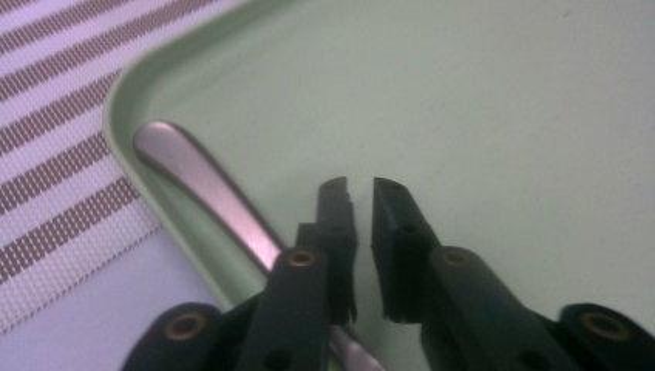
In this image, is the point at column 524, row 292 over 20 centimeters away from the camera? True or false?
False
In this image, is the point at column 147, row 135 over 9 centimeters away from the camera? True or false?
True
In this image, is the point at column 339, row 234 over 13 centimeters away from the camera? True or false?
False
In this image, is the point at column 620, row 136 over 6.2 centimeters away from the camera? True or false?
True
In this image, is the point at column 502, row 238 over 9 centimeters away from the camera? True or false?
True
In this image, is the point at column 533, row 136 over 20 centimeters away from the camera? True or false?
False
